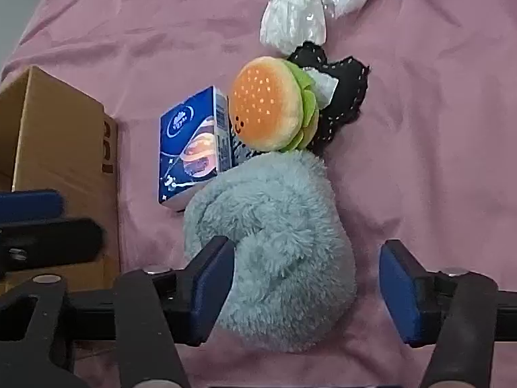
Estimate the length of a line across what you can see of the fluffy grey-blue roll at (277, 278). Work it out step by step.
True span ~ 9.5 cm
Opposite edges: (240, 166), (301, 350)
Apparent span = sqrt((301 - 240)**2 + (350 - 166)**2) = 194 px
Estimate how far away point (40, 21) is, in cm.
60.7
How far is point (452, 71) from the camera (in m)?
0.281
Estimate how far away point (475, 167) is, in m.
0.252
